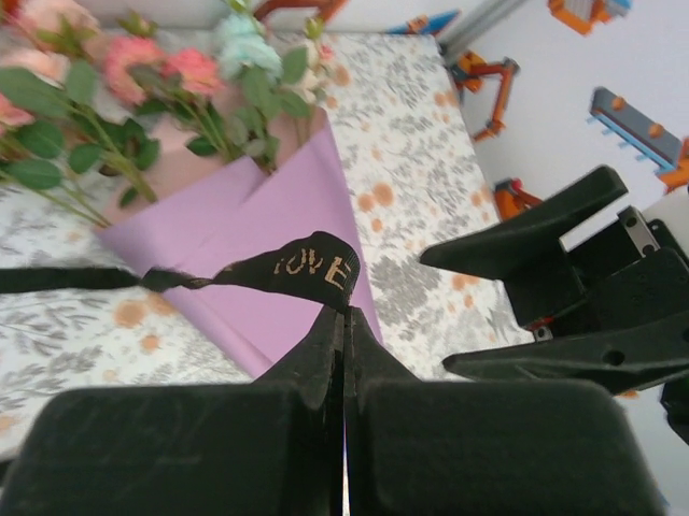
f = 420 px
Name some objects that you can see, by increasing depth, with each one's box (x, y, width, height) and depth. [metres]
pink artificial flower: [0, 48, 70, 36]; 0.403 m
pink artificial flower: [104, 37, 62, 67]; 0.438 m
pink artificial flower: [163, 48, 59, 49]; 0.475 m
purple wrapping paper: [99, 124, 283, 253]; 0.477 m
light blue artificial flower: [213, 13, 69, 68]; 0.516 m
white artificial flower: [284, 40, 50, 64]; 0.588 m
pink artificial flower: [319, 44, 16, 19]; 0.593 m

